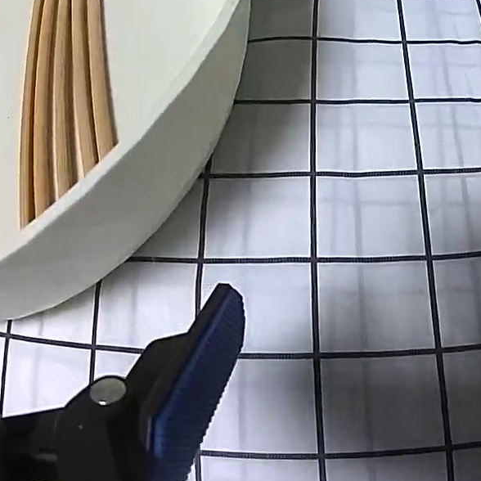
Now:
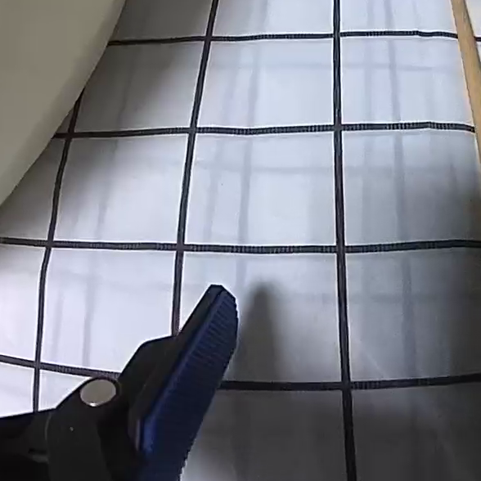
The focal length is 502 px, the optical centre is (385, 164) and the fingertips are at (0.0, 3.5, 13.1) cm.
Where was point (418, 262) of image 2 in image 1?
out of view
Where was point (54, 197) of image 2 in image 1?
[201, 224]
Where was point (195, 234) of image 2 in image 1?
[324, 250]
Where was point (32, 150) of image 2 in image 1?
[187, 189]
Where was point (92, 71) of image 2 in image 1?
[224, 125]
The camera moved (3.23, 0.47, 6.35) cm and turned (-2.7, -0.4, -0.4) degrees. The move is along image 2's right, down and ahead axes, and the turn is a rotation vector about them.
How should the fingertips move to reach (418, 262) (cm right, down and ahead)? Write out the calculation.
In image 1: out of view, so can't triangulate
Depth by eye ≈ 14.3 cm
Right of the camera = (x - centre x) × depth / focal length = (418 - 385) × 14.3 / 502 = 0.9 cm
Down from the camera = (y - centre y) × depth / focal length = (262 - 164) × 14.3 / 502 = 2.8 cm
From the fingertips = (right, down, depth) - fingertips = (0.9, 2.8, 14.3) - (0.0, 3.5, 13.1) = (0.9, -0.7, 1.2) cm
If I closed now, would that point be between the fingertips? maybe
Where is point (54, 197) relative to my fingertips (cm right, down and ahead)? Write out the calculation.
In image 1: (201, 224)
Lens distortion: too large to triangulate
Depth by eye ≈ 14.0 cm
Right of the camera ≈ -11.0 cm
Down from the camera ≈ 1.1 cm
From the fingertips = (right, down, depth) - fingertips = (-11.0, 1.1, 14.0) - (0.0, 3.5, 13.1) = (-11.0, -2.4, 0.9) cm
If I closed now, would that point be between the fingertips? no
